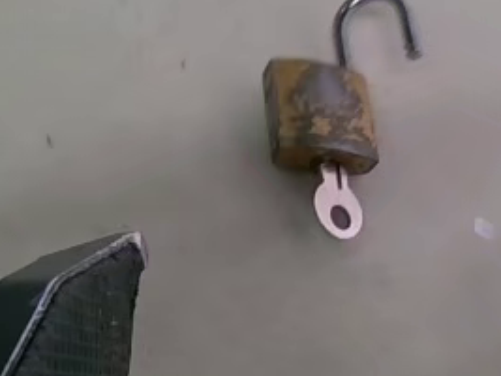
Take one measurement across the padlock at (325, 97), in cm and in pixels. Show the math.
Actual size ≈ 2.5 cm
Edges: (262, 76), (372, 113)
Size in pixels = sqrt((372 - 262)^2 + (113 - 76)^2) = 116 px
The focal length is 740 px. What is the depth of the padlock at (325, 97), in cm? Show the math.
Depth = focal length * actual size / size in pixels = 740 * 2.5 / 116 = 15.9 cm
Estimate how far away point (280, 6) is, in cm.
18.6
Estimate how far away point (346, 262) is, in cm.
15.6
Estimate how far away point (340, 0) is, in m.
0.193
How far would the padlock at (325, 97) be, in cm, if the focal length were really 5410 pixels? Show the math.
Depth = focal length * actual size / size in pixels = 5410 * 2.5 / 116 = 116.6 cm
